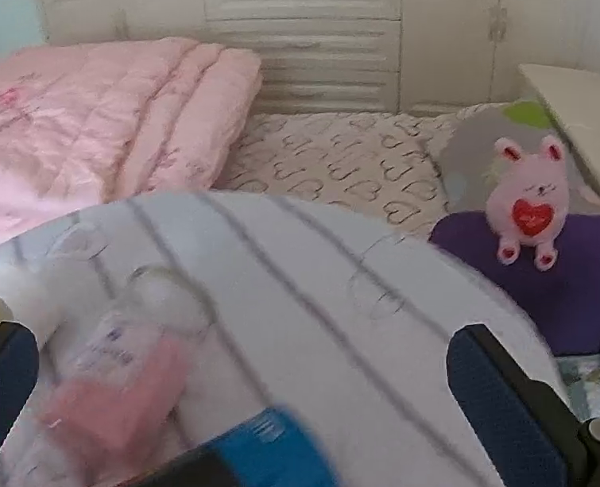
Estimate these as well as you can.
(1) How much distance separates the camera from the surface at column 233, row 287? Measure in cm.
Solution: 39.0 cm
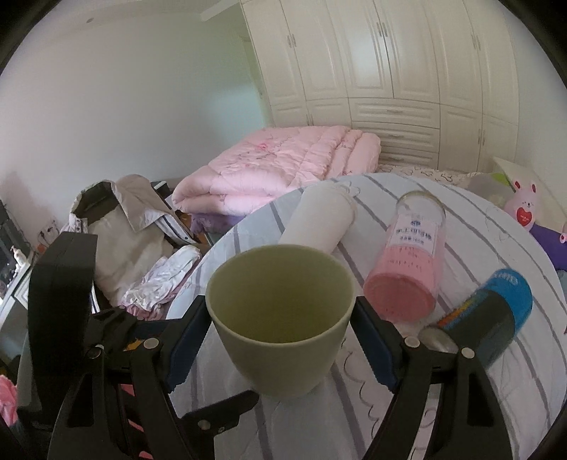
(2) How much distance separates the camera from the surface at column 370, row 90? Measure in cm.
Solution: 134.0 cm
